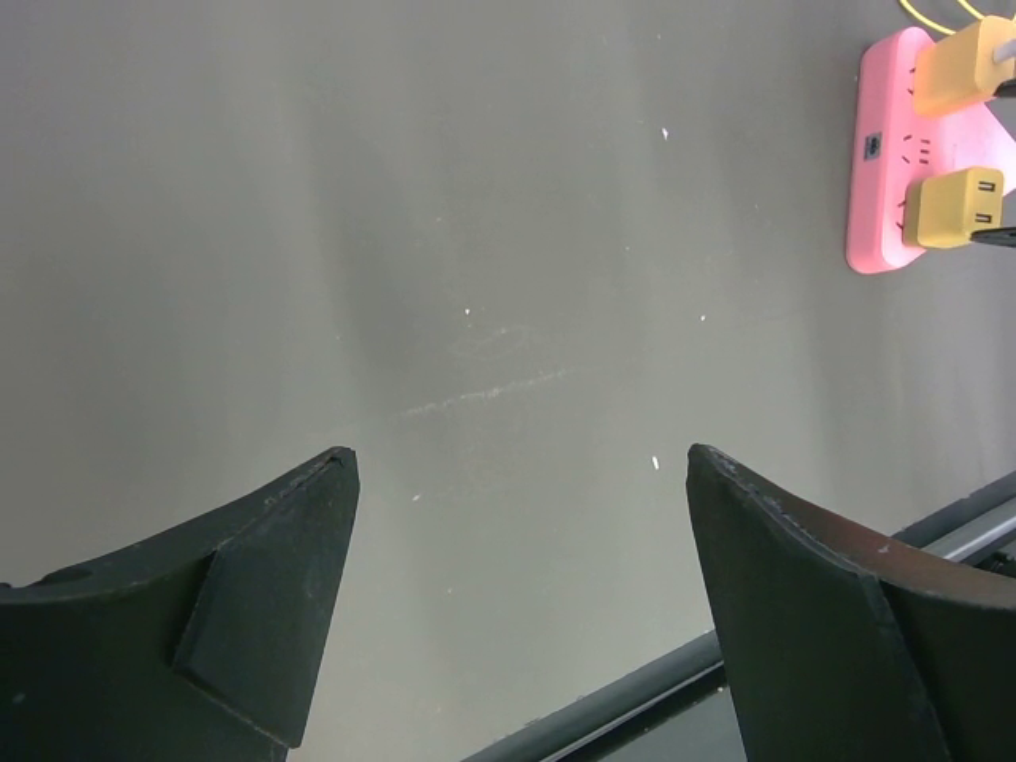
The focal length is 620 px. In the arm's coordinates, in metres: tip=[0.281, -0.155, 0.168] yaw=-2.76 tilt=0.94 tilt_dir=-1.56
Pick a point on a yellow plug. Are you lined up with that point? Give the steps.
Yellow plug: pixel (954, 205)
Going straight down, the gripper lands at: (377, 418)
Gap right in the image ≈ 0.328 m
Gap up in the image ≈ 0.119 m
Image right, in the arm's axes = (cos(yaw), sin(yaw)) = (cos(-2.76), sin(-2.76)) = (-0.928, -0.372)
Image up, in the arm's axes = (-sin(yaw), cos(yaw)) = (0.372, -0.928)
Move = gap right × image right + gap up × image up = 0.328 × (-0.928, -0.372) + 0.119 × (0.372, -0.928) = (-0.260, -0.232) m
New position = tip + move = (0.281, -0.155) + (-0.260, -0.232) = (0.021, -0.387) m
Length of the move = √((-0.260)² + (-0.232)²) = 0.348 m
Lined up (within 0.02 m)? 0.348 ≥ 0.02, so no
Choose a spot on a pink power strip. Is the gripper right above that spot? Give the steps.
Pink power strip: pixel (900, 146)
Going straight down, the gripper lands at: (377, 418)
Gap right in the image ≈ 0.324 m
Gap up in the image ≈ 0.163 m
Image right, in the arm's axes = (cos(yaw), sin(yaw)) = (cos(-2.76), sin(-2.76)) = (-0.928, -0.372)
Image up, in the arm's axes = (-sin(yaw), cos(yaw)) = (0.372, -0.928)
Move = gap right × image right + gap up × image up = 0.324 × (-0.928, -0.372) + 0.163 × (0.372, -0.928) = (-0.240, -0.272) m
New position = tip + move = (0.281, -0.155) + (-0.240, -0.272) = (0.041, -0.427) m
Length of the move = √((-0.240)² + (-0.272)²) = 0.363 m
Lined up (within 0.02 m)? 0.363 ≥ 0.02, so no
